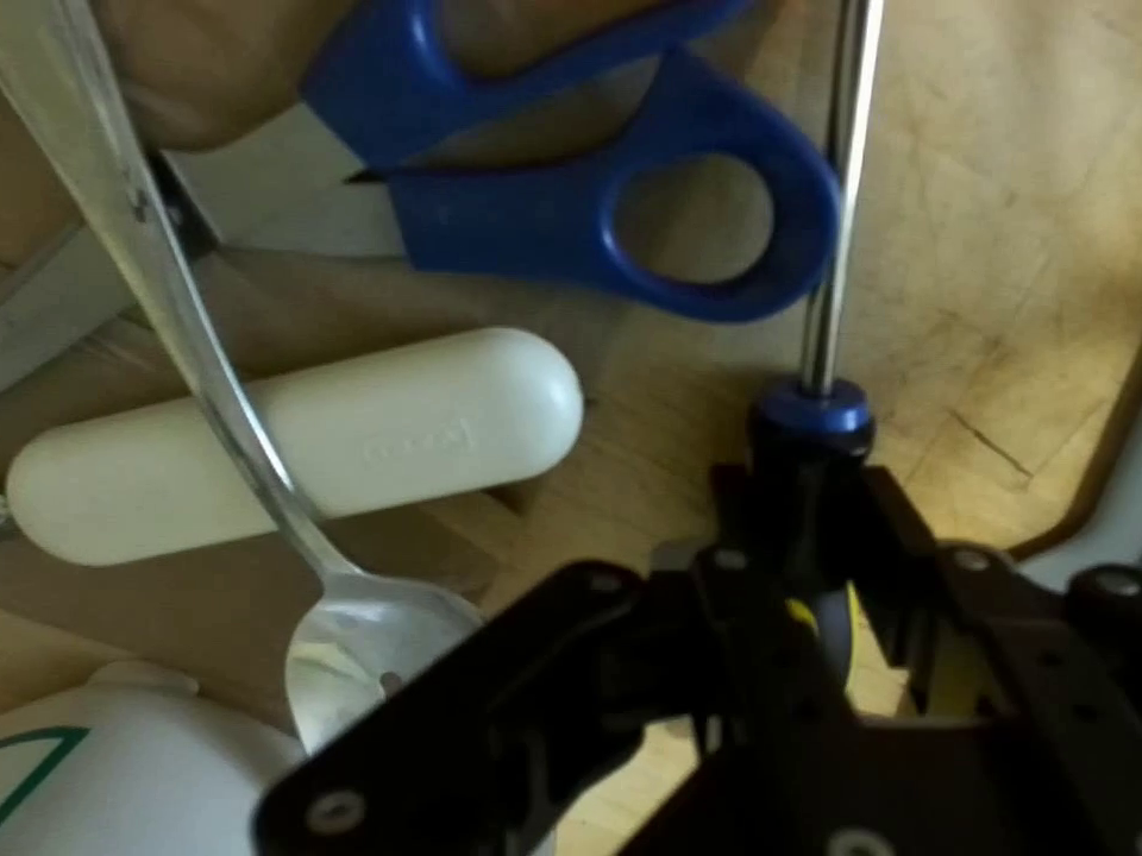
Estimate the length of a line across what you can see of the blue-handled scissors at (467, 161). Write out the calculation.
Real span ≈ 10.6 cm
Edge pixels: (171, 161), (824, 161)
Span in the image = 824 − 171 = 653 px
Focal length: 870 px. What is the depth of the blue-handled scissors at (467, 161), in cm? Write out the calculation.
Distance = focal length × real span / span in the image = 870 × 10.6 / 653 = 14.1 cm
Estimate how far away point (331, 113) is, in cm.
13.7
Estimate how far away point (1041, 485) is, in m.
0.177
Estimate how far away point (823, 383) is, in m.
0.157
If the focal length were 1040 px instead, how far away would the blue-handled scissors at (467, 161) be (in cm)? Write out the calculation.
Distance = focal length × real span / span in the image = 1040 × 10.6 / 653 = 16.9 cm
